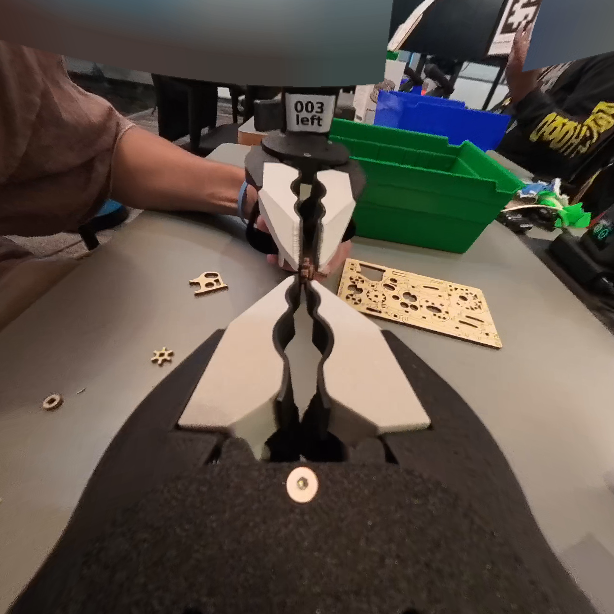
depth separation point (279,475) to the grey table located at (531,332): 222 millimeters
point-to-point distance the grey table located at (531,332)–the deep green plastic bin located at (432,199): 185 millimeters
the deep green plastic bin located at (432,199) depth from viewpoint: 315 millimeters
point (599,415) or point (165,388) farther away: point (599,415)
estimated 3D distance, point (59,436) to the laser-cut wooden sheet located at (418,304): 309 millimeters
